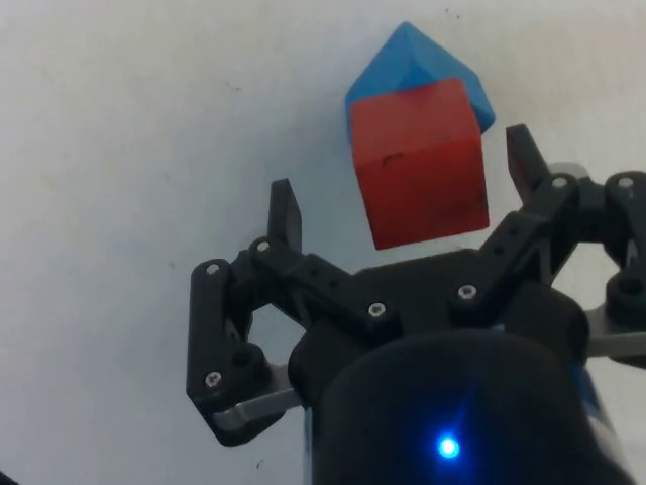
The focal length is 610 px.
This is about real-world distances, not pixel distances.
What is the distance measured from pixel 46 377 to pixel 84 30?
0.959 feet

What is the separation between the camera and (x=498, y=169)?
35.6 centimetres

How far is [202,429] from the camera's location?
1.740 ft

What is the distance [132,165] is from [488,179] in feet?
0.678

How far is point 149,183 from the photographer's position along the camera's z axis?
365 millimetres

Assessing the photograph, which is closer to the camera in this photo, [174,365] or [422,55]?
[422,55]

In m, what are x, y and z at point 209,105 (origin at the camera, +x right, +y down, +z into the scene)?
(-0.062, -0.079, 0.331)

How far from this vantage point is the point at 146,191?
36.9 centimetres

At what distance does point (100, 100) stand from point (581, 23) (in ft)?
0.814

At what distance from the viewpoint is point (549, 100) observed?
0.328 metres

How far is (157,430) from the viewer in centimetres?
53.3

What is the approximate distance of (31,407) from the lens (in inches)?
20.17

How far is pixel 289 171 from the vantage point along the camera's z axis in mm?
358

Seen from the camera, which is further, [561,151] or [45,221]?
[45,221]

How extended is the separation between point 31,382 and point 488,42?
0.417 metres

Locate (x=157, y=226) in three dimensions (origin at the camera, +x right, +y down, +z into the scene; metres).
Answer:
(-0.105, -0.017, 0.386)

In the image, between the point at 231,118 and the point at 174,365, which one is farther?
the point at 174,365

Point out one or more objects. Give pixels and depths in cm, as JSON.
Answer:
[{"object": "red cube", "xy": [420, 163], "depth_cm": 23.6}, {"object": "blue cube", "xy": [410, 66], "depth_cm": 26.6}]
